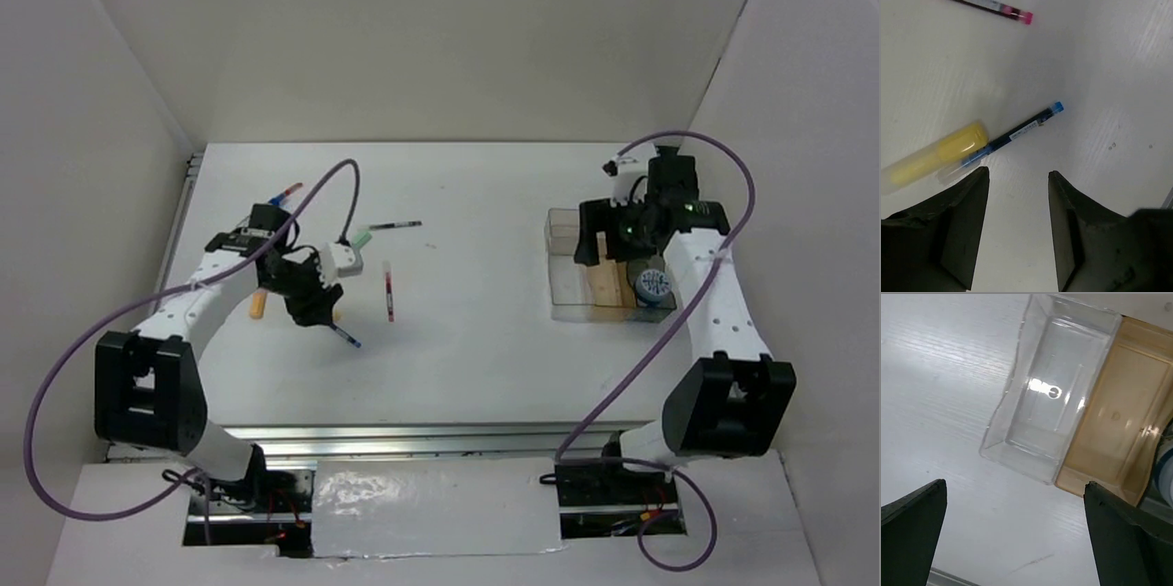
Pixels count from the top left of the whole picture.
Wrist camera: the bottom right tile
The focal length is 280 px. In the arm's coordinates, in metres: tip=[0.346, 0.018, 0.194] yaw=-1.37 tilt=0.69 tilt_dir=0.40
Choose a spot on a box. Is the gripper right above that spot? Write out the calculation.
Box: pixel (1047, 424)
Spot straight below the gripper: (1045, 437)
Error right in the image ≈ 0.001 m
Error up in the image ≈ 0.016 m
Image right, in the arm's axes = (cos(yaw), sin(yaw)) = (cos(-1.37), sin(-1.37)) = (0.199, -0.980)
Image up, in the arm's axes = (-sin(yaw), cos(yaw)) = (0.980, 0.199)
Move = error right · image right + error up · image up = 0.001 · (0.199, -0.980) + 0.016 · (0.980, 0.199) = (0.016, 0.002) m
Target = tip + move = (0.346, 0.018) + (0.016, 0.002) = (0.362, 0.020) m
Distance to move = √(0.016² + 0.002²) = 0.016 m
Lined up (within 0.02 m)? 0.016 < 0.02, so yes
